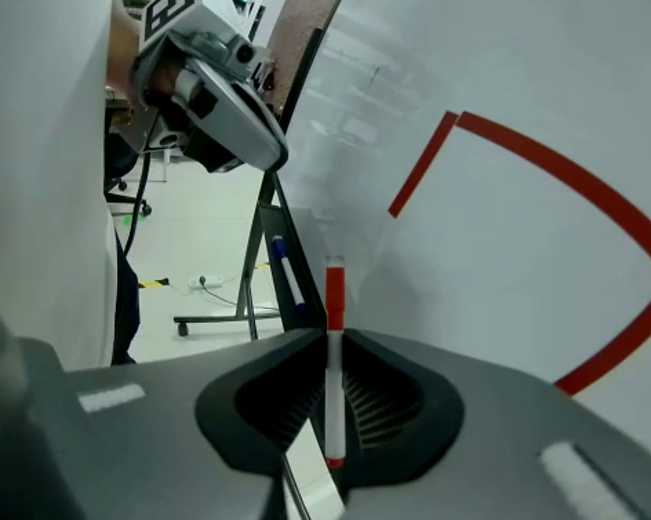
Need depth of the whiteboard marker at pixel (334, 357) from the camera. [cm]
12 centimetres
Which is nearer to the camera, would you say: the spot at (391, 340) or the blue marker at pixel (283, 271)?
the spot at (391, 340)
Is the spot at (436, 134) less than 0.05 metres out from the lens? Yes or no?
no
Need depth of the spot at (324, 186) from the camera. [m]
0.23 metres
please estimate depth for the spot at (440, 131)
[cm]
10 centimetres
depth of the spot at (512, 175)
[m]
0.07 metres
